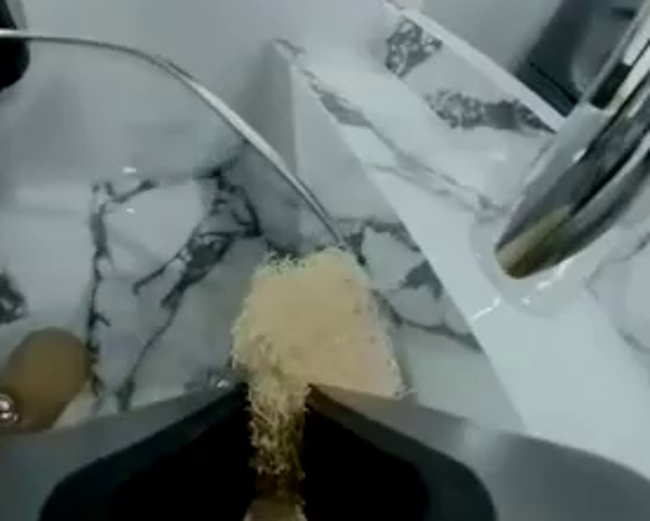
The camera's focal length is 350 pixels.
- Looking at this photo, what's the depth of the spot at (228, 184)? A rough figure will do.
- approx. 31 centimetres
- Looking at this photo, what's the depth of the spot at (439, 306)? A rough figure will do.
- approx. 13 centimetres
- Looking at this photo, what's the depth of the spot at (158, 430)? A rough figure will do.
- approx. 7 centimetres
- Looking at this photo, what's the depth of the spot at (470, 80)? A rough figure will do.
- approx. 18 centimetres
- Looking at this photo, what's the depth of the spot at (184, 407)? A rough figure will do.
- approx. 9 centimetres
